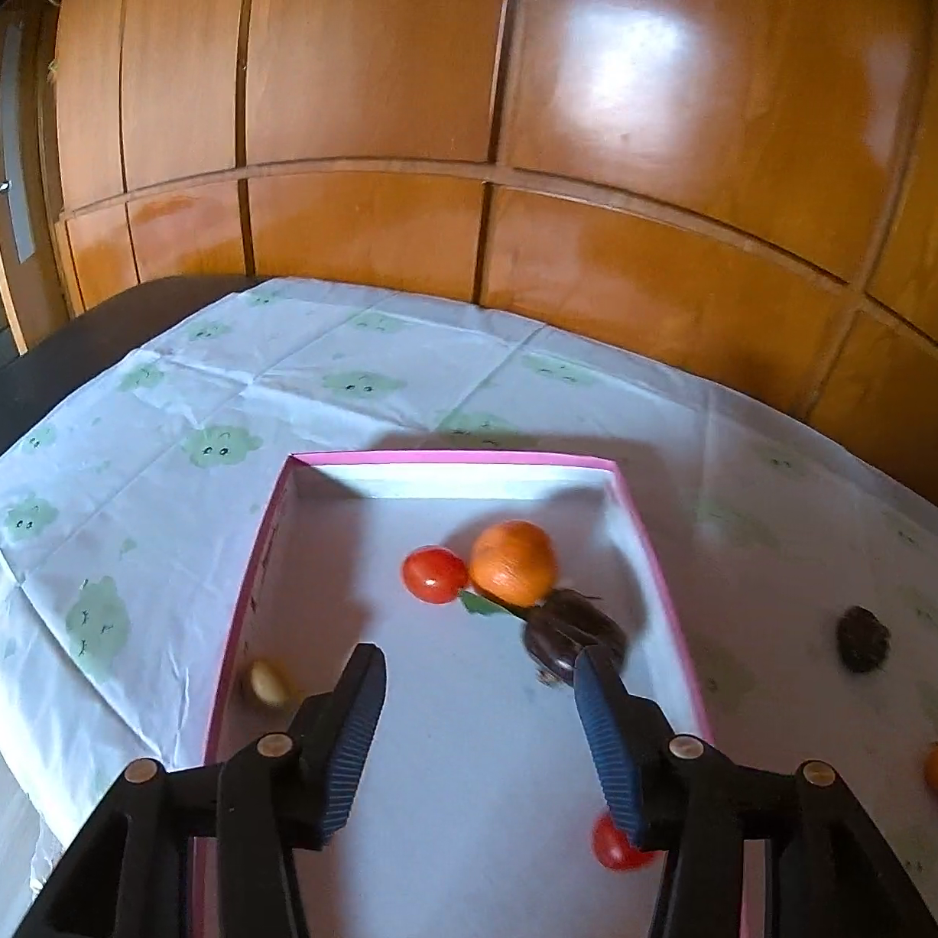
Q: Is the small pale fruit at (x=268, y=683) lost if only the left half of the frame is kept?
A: no
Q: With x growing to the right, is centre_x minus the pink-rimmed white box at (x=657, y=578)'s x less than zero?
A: yes
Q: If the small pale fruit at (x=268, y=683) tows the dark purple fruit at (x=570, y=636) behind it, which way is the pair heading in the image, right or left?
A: left
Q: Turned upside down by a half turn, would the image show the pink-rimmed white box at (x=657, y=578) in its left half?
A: yes
